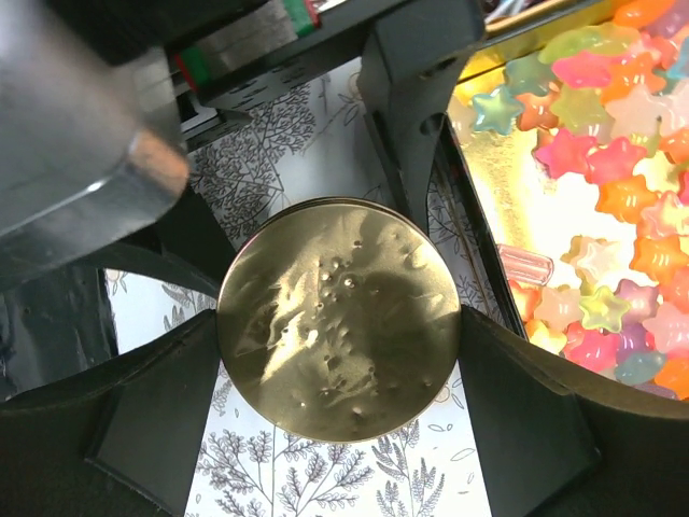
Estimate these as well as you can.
Can I get the width of the gold lid at (338,306) (inches)? Tell me briefly.
Answer:
In reality, the gold lid at (338,306) is 3.1 in wide.
So how far away from us is the gold lid at (338,306) in this picture (inches)? Answer in a sentence.
Answer:
The distance from the camera to the gold lid at (338,306) comes out to 5.4 in.
